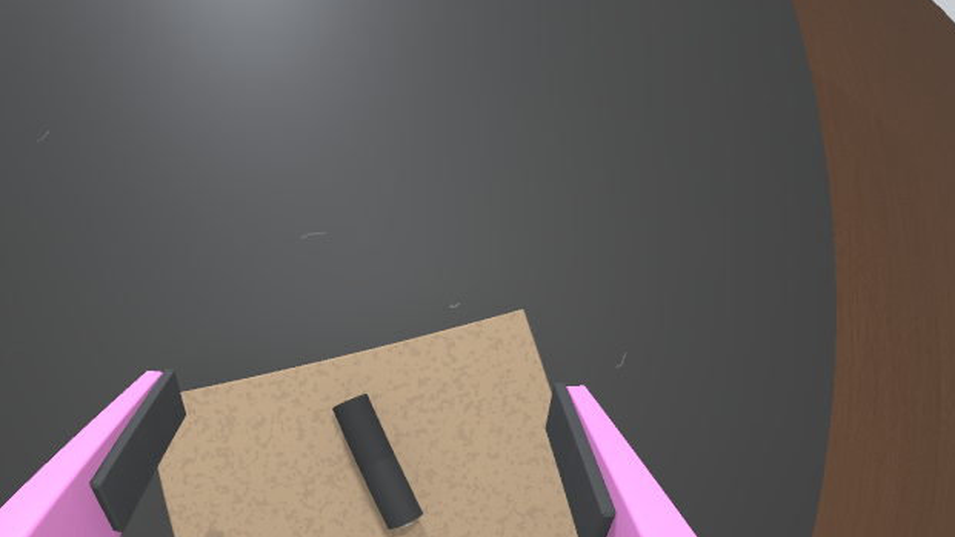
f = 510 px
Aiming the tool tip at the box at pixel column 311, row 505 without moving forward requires 30 mm left and 91 mm down.
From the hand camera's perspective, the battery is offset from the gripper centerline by 70 mm down.
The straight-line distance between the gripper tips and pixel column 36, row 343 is 240 mm.
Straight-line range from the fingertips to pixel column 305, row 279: 172 mm.
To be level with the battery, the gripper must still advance 55 mm.
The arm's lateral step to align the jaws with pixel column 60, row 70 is 247 mm left.
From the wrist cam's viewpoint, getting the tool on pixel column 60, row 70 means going up.
